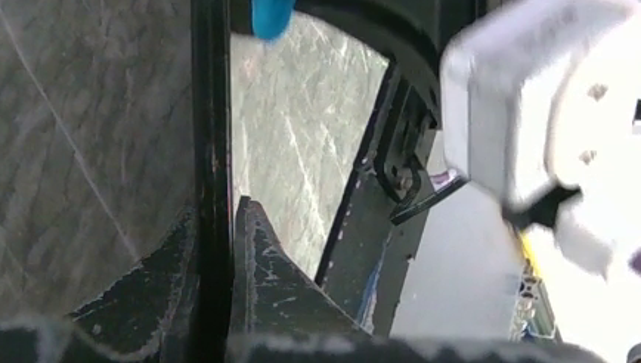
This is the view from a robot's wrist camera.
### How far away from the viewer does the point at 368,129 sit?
About 44.5 centimeters from the camera.

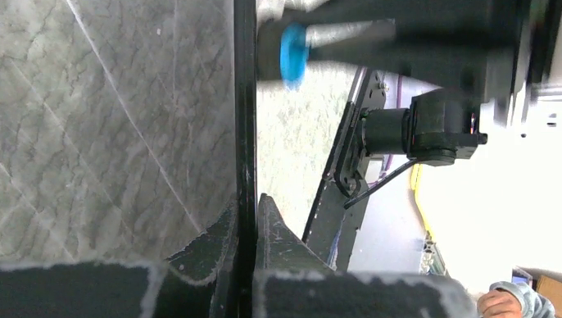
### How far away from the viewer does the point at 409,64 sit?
About 16.8 centimeters from the camera.

